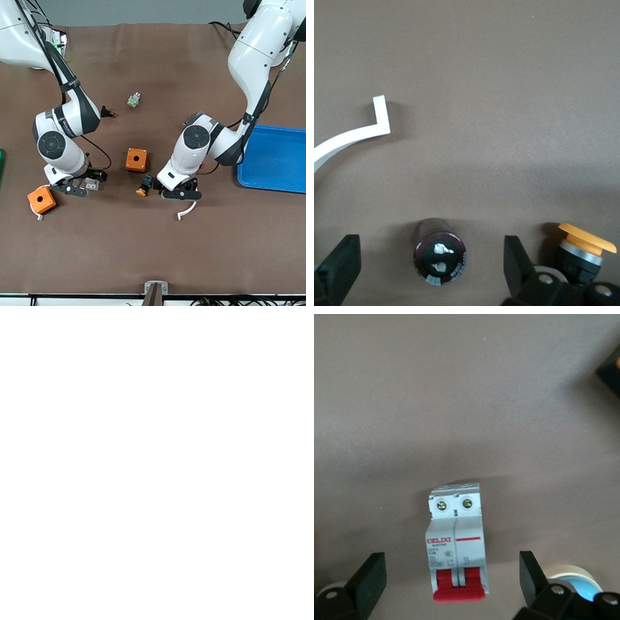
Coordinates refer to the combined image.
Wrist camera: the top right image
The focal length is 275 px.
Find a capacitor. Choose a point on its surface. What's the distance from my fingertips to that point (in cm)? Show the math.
Where the fingertips would meet: at (432, 253), depth ≈ 16.4 cm
Capacitor: at (440, 259), depth ≈ 14.8 cm
Ahead = object depth − fingertip depth = 14.8 − 16.4 = -1.6 cm
Right of the fingertips ≈ 0.5 cm
Down from the fingertips ≈ -0.3 cm
Straight-line distance = √(ahead² + right² + down²) = √((-1.6)² + 0.5² + (-0.3)²) = 1.7 cm
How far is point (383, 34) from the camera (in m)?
0.202
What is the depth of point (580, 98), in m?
0.219
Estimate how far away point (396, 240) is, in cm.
19.0
